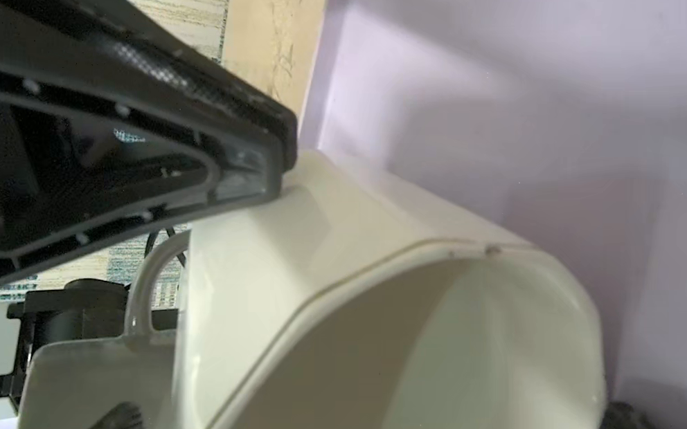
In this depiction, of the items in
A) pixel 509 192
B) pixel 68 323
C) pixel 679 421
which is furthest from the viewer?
pixel 68 323

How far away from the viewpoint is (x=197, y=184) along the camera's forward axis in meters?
0.108

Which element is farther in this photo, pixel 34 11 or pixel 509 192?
pixel 509 192

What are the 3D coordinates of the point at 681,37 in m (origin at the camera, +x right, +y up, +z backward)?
(0.064, 0.031, -0.082)

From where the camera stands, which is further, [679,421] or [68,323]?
[68,323]

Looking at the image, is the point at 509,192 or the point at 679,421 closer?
the point at 679,421

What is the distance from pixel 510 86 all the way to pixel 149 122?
0.090 metres

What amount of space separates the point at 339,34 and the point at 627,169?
0.539 feet

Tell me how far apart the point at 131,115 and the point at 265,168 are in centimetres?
3.0

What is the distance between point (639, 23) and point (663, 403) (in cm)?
7.0

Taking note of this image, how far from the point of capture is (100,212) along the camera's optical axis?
11.1 centimetres

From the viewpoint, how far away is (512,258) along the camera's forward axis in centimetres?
8.1

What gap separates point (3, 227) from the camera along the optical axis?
0.113 meters

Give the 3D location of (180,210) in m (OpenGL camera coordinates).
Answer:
(-0.037, 0.002, -0.112)

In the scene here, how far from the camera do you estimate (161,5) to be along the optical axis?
0.571m

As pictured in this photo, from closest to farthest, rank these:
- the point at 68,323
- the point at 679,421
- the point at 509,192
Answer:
the point at 679,421, the point at 509,192, the point at 68,323

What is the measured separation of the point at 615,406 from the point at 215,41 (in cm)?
61.7

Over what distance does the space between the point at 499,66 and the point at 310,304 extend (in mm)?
88

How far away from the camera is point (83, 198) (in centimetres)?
11.5

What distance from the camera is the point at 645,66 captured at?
88 millimetres

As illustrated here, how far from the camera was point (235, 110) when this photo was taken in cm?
10.6

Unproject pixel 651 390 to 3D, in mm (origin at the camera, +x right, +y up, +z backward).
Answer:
(61, -32, -91)

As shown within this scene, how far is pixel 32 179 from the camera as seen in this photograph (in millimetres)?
116
